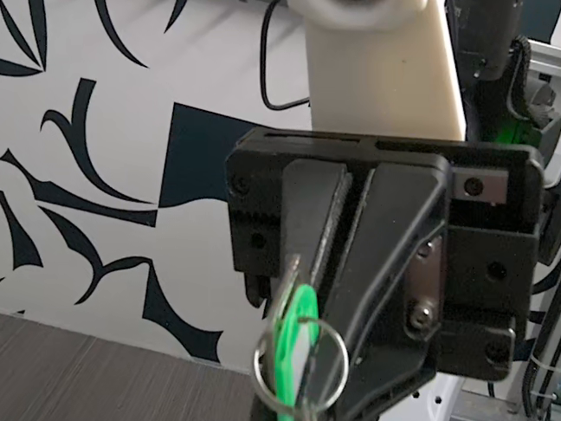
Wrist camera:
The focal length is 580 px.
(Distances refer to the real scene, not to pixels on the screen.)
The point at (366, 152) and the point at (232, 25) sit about 555 mm from each other.
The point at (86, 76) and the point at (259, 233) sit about 606 mm from each other.
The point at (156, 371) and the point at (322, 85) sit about 607 mm from each other.
